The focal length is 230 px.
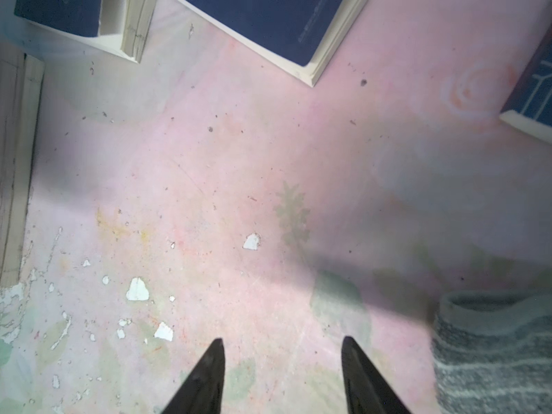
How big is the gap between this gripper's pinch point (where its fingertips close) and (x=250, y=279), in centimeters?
5.8

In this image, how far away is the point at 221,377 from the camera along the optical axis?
90 millimetres

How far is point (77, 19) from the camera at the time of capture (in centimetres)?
16.9

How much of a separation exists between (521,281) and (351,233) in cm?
8.0

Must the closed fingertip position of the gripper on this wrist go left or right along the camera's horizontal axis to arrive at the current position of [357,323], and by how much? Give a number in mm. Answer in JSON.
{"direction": "right", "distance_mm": 47}

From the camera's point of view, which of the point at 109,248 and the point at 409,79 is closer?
the point at 409,79

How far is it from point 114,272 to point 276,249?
13.5 cm

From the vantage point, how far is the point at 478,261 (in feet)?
0.382

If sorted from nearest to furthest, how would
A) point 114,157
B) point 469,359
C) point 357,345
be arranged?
1. point 357,345
2. point 469,359
3. point 114,157

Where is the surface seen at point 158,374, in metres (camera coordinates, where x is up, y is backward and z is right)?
(-0.117, -0.171, -0.088)

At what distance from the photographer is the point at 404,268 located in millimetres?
125

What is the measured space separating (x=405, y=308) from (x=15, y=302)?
332mm

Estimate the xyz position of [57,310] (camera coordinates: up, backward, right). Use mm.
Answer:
(-84, -200, -192)

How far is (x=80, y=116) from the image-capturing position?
0.188 m

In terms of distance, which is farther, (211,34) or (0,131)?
(0,131)

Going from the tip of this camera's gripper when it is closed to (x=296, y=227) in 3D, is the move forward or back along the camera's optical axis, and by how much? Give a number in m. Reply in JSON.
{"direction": "forward", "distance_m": 0.047}

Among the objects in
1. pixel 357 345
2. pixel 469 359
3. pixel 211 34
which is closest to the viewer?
pixel 357 345

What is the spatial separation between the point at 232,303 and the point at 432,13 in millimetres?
189

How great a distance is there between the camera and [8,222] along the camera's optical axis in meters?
0.195

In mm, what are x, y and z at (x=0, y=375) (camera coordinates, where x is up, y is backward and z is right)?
(-156, -226, -275)

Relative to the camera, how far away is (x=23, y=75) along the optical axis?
190mm

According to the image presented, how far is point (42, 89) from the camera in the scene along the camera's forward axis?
0.199m

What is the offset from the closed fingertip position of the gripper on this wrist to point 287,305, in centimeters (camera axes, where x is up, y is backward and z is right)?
(-0.5, -4.9, 0.8)

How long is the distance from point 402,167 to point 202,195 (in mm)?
123

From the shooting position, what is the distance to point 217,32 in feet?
0.505

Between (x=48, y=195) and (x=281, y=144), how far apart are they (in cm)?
21.2

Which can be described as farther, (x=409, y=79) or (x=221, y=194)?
(x=221, y=194)
